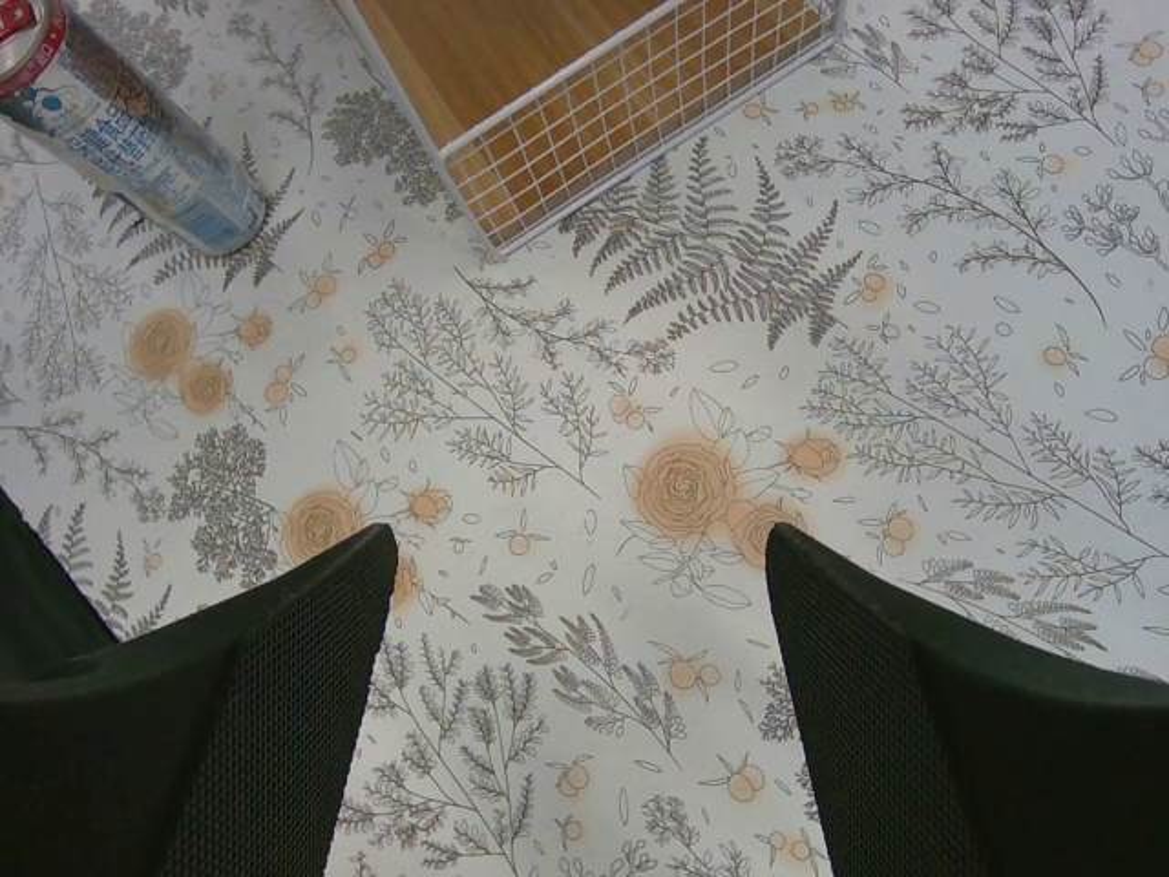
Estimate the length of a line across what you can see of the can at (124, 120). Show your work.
Real span ≈ 4.8 cm
Edges: (79, 171), (154, 88)
Span in the image = √((154 - 79)² + (171 - 88)²) = 112 px
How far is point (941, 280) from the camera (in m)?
0.311
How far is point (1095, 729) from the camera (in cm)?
5.2
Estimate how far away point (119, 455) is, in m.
0.371
